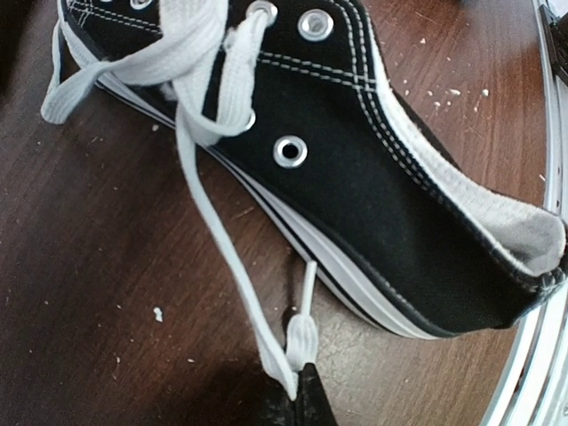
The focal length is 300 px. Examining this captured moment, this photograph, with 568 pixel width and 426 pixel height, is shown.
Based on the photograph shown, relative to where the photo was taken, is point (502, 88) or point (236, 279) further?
point (502, 88)

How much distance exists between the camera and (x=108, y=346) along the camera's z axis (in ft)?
0.285

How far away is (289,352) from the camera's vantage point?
9.5 cm

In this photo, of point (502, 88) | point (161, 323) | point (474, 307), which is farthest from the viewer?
point (502, 88)

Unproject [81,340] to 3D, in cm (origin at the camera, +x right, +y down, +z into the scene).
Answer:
(-7.4, 4.6, 8.5)

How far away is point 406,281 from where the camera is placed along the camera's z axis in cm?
7.5

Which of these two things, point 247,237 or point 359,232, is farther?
point 247,237

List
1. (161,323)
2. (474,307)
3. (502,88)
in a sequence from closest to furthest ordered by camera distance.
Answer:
(474,307) → (161,323) → (502,88)

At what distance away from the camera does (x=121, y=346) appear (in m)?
0.088

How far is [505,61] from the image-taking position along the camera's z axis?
176mm

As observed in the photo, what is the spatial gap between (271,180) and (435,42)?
0.166m

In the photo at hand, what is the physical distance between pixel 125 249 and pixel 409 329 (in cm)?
9.9

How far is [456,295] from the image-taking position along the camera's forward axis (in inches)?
2.68

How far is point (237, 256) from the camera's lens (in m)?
0.103

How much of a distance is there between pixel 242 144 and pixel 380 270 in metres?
0.051

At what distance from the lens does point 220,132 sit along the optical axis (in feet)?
0.255

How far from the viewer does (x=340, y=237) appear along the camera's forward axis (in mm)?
79

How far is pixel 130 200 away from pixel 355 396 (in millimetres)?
112

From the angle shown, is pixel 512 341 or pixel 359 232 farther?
pixel 512 341

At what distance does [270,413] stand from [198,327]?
0.043m

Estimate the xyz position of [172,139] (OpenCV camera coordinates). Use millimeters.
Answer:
(-44, -29, 111)

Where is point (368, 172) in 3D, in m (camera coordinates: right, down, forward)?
(0.022, -0.010, 0.074)
